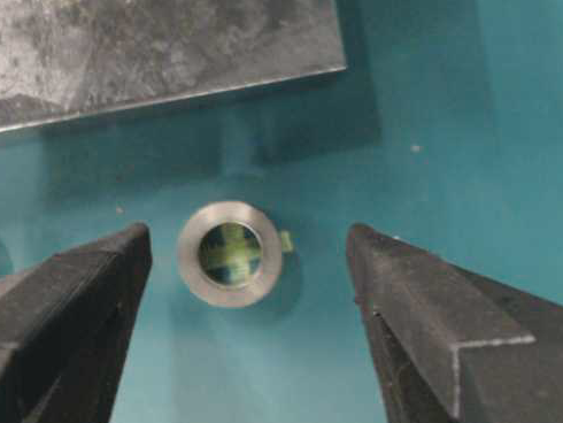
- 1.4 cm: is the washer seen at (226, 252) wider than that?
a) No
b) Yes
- b
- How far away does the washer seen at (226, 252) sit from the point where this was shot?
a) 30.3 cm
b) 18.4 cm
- b
